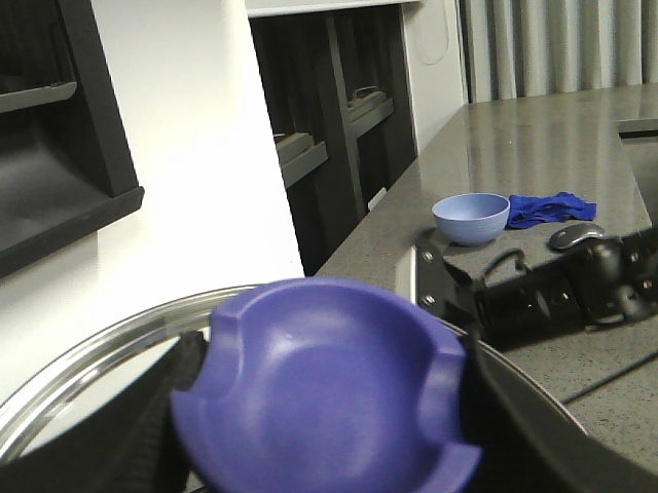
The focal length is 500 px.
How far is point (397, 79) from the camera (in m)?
2.310
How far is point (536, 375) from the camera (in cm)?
62.4
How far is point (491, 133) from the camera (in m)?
1.765
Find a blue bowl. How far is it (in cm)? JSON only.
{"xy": [480, 211], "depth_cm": 99.9}
